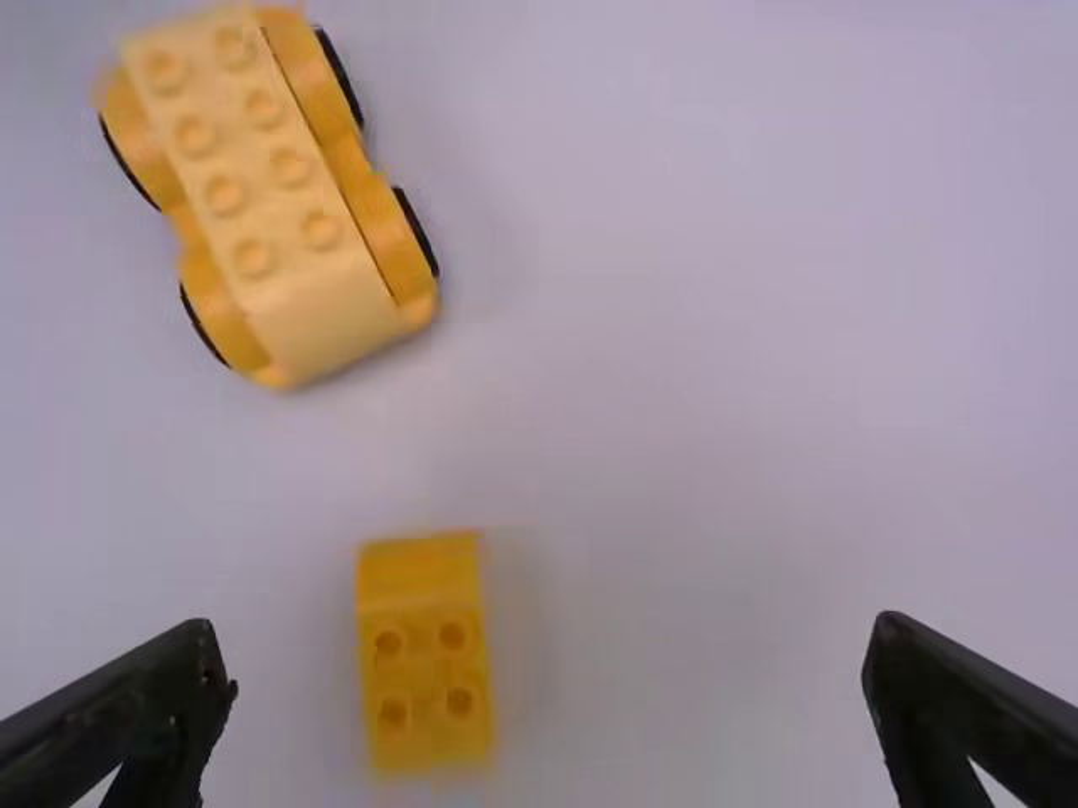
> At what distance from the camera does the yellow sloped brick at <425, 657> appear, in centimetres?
~16.0 centimetres
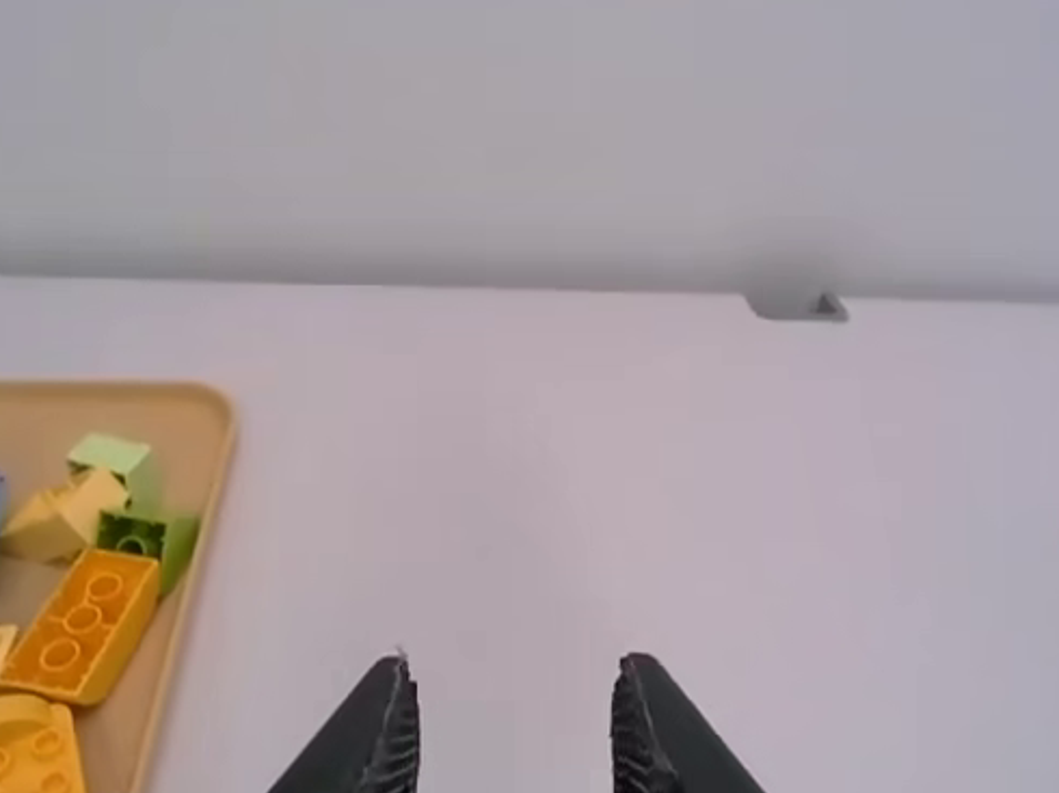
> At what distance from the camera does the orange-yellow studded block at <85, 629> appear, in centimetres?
~32.7 centimetres
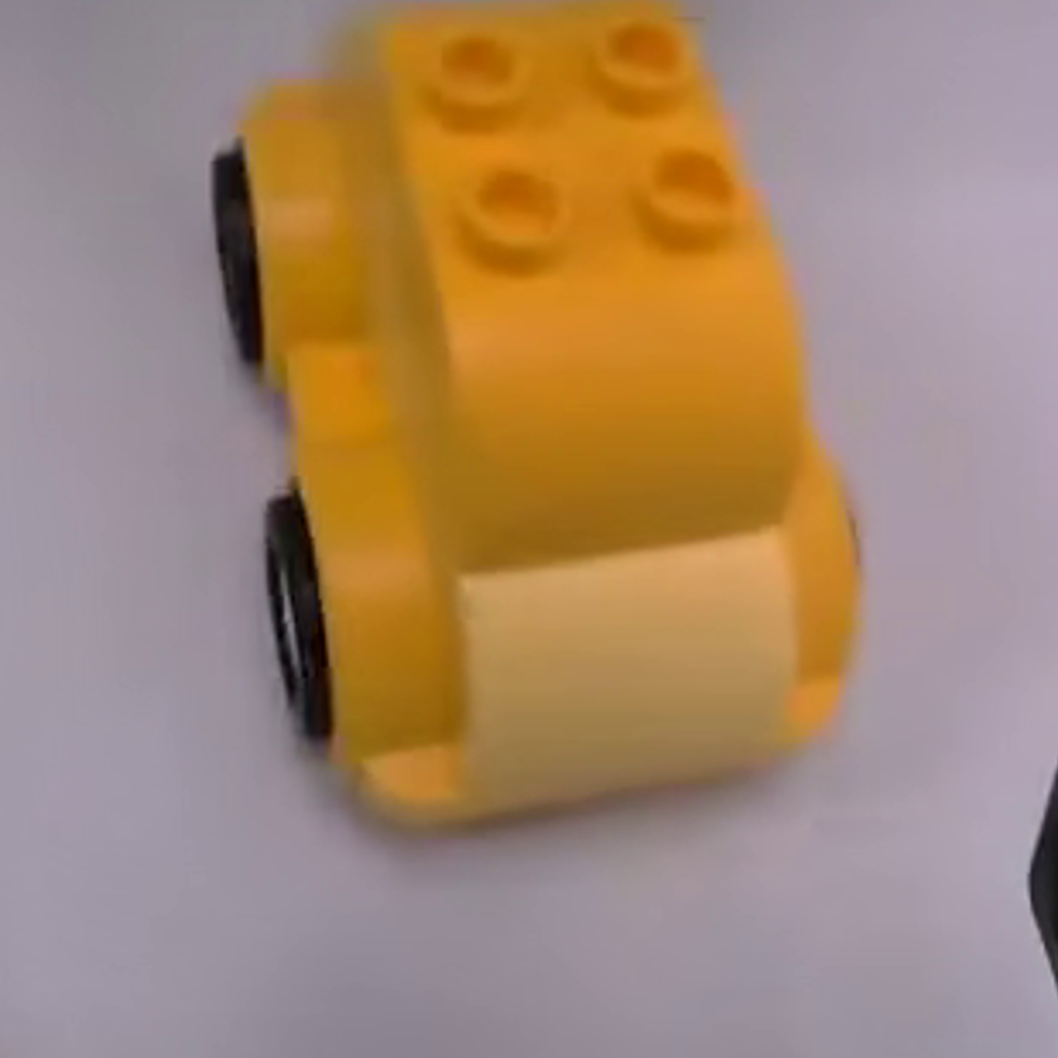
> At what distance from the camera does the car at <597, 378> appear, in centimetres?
~12.2 centimetres
